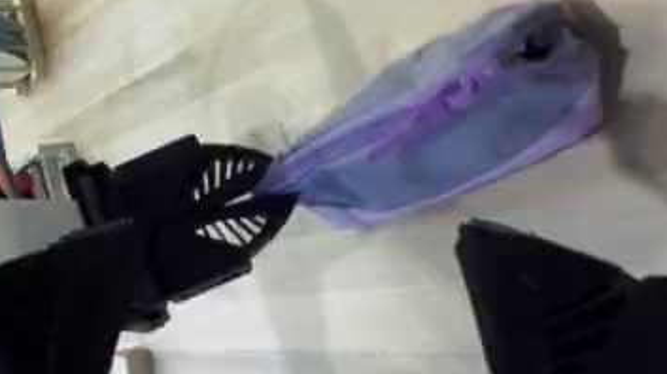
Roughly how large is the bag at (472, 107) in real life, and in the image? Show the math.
Actual size ≈ 17.8 cm
Endpoints: (299, 195), (598, 45)
Apparent size = sqrt((598 - 299)^2 + (195 - 45)^2) = 335 px
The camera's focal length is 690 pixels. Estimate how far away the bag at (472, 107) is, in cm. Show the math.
Depth = focal length * actual size / apparent size = 690 * 17.8 / 335 = 36.7 cm
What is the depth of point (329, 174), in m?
0.382
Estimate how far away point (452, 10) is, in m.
0.413
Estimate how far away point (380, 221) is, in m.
0.473
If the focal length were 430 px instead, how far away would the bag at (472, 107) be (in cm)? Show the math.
Depth = focal length * actual size / apparent size = 430 * 17.8 / 335 = 22.8 cm
